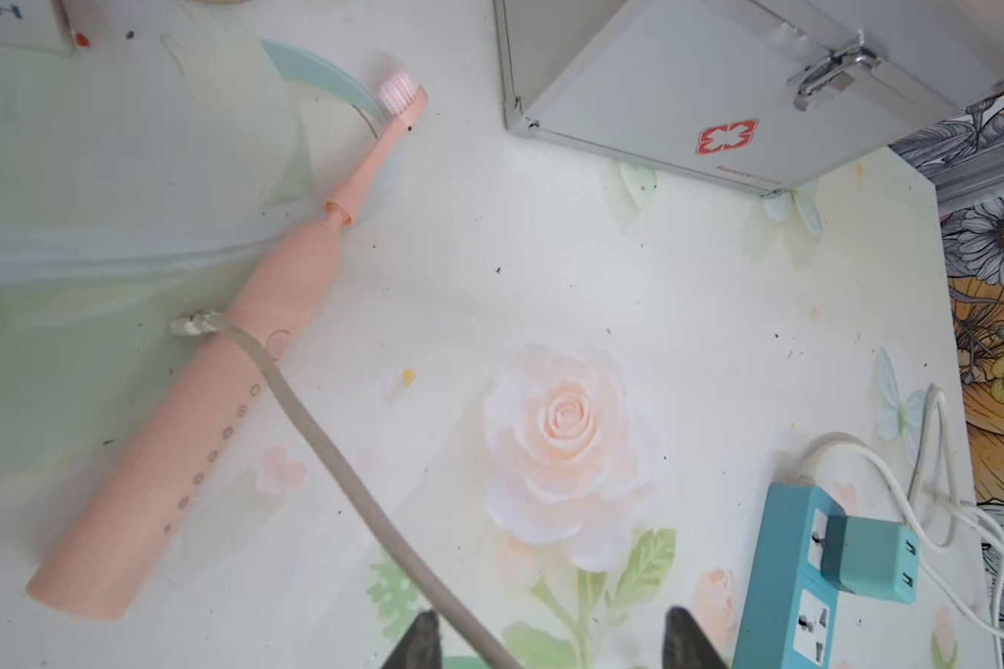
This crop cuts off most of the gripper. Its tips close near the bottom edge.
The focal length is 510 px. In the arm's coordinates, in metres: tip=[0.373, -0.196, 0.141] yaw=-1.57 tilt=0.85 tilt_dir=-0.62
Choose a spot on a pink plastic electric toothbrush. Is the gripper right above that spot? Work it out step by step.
Pink plastic electric toothbrush: at (90, 579)
Spot straight below the gripper: (376, 544)
Gap right in the image: about -0.084 m
Gap up in the image: about -0.001 m
Image right, in the arm's axes = (cos(yaw), sin(yaw)) = (cos(-1.57), sin(-1.57)) = (0.001, -1.000)
Image up, in the arm's axes = (-sin(yaw), cos(yaw)) = (1.000, 0.001)
Move = gap right * image right + gap up * image up = -0.084 * (0.001, -1.000) + (-0.001) * (1.000, 0.001) = (-0.001, 0.084) m
Target = tip + move = (0.373, -0.196) + (-0.001, 0.084) = (0.372, -0.112) m
Length of the move = sqrt((-0.001)^2 + 0.084^2) = 0.084 m
Lined up (within 0.02 m)? 0.084 >= 0.02, so no
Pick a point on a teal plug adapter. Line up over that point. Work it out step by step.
Teal plug adapter: at (870, 550)
Spot straight below the gripper: (376, 544)
Gap right in the image: about 0.286 m
Gap up in the image: about -0.022 m
Image right, in the arm's axes = (cos(yaw), sin(yaw)) = (cos(-1.57), sin(-1.57)) = (0.001, -1.000)
Image up, in the arm's axes = (-sin(yaw), cos(yaw)) = (1.000, 0.001)
Move = gap right * image right + gap up * image up = 0.286 * (0.001, -1.000) + (-0.022) * (1.000, 0.001) = (-0.022, -0.286) m
Target = tip + move = (0.373, -0.196) + (-0.022, -0.286) = (0.351, -0.482) m
Length of the move = sqrt((-0.022)^2 + (-0.286)^2) = 0.287 m
Lined up before the move (within 0.02 m)? 0.287 >= 0.02, so no
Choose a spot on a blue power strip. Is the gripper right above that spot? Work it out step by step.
Blue power strip: at (790, 610)
Spot straight below the gripper: (376, 544)
Gap right in the image: about 0.244 m
Gap up in the image: about -0.054 m
Image right, in the arm's axes = (cos(yaw), sin(yaw)) = (cos(-1.57), sin(-1.57)) = (0.001, -1.000)
Image up, in the arm's axes = (-sin(yaw), cos(yaw)) = (1.000, 0.001)
Move = gap right * image right + gap up * image up = 0.244 * (0.001, -1.000) + (-0.054) * (1.000, 0.001) = (-0.054, -0.244) m
Target = tip + move = (0.373, -0.196) + (-0.054, -0.244) = (0.319, -0.440) m
Length of the move = sqrt((-0.054)^2 + (-0.244)^2) = 0.250 m
Lined up (within 0.02 m)? 0.250 >= 0.02, so no
